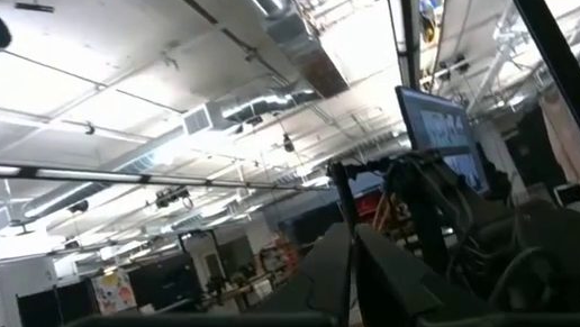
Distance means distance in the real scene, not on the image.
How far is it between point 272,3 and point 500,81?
3.02 m

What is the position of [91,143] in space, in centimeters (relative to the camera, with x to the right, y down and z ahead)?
(-178.4, -17.9, 343.7)

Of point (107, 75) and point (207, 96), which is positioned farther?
point (207, 96)

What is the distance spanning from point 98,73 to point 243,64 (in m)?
1.06

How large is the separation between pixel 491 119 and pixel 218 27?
9.889 ft

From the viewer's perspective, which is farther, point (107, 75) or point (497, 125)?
point (497, 125)

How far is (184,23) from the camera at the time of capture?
96.68 inches

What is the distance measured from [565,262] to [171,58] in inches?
111.13

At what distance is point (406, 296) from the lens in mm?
61

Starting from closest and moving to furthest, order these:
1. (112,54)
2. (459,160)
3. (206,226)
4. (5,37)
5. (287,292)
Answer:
(287,292) < (459,160) < (5,37) < (112,54) < (206,226)

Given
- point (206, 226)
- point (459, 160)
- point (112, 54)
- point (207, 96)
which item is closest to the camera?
point (459, 160)

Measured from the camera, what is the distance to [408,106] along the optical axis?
105.7 cm

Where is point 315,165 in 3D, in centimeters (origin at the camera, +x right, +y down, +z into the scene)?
(32.0, 3.1, 449.6)

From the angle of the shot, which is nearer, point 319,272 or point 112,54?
point 319,272

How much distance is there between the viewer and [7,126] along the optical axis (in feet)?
9.36

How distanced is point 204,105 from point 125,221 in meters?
1.98

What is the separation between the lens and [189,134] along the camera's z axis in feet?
10.99

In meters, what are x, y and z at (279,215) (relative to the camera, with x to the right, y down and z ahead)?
(-0.117, 0.615, 4.327)

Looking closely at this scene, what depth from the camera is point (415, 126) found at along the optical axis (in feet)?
3.42

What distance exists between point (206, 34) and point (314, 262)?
2758 millimetres

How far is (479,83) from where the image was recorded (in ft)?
13.04

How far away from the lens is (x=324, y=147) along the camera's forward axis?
452.4 cm

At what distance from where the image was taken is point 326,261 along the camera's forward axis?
77 millimetres
